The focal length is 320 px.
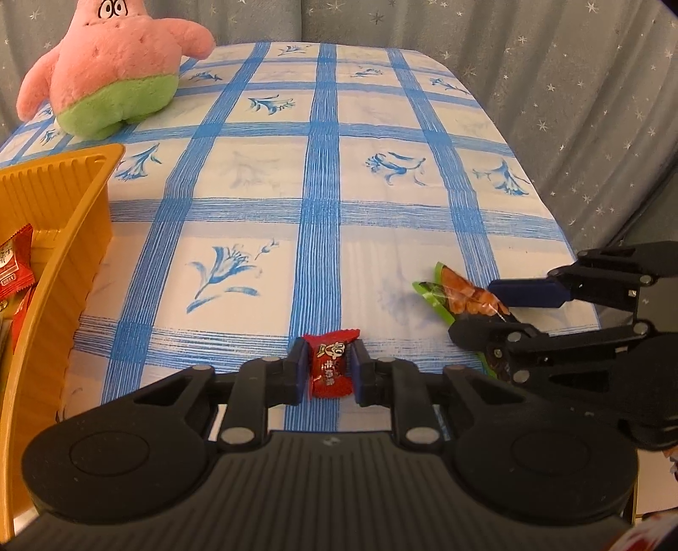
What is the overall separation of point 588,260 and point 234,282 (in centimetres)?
22.0

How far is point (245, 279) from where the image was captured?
0.631ft

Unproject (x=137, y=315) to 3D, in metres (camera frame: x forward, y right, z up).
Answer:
(0.173, -0.123, -0.030)

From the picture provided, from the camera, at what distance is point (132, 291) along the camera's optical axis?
7.15 inches

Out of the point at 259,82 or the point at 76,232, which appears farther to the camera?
the point at 259,82

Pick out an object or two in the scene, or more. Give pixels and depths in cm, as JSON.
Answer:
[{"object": "small red candy", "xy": [331, 368], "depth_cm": 14.0}]

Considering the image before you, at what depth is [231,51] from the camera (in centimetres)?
43.2

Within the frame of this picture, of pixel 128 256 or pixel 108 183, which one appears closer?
pixel 128 256

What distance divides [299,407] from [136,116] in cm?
35.2

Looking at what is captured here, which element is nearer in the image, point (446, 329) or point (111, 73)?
point (446, 329)

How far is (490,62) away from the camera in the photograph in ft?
1.742

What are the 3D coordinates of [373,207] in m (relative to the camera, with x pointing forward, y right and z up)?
(0.230, 0.032, 0.046)

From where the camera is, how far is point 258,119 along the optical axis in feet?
0.956

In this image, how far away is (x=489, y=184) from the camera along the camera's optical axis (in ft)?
0.837

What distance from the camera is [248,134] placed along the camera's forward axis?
0.274 m

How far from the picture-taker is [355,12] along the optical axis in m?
0.466

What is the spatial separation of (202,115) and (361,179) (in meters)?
0.197

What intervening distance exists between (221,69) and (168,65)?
0.471 ft
